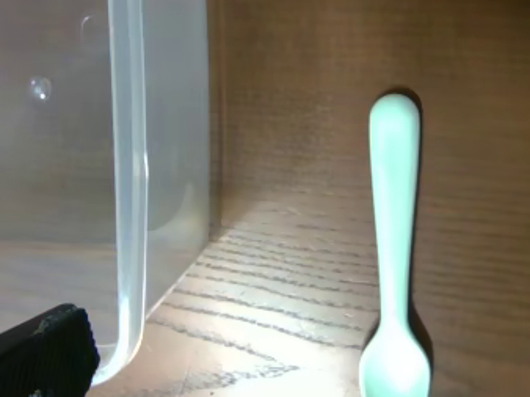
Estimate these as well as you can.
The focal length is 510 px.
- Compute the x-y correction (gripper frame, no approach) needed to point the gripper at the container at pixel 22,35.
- 0.151 metres to the left / 0.027 metres up.
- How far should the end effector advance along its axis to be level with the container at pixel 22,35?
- ~0.178 metres.
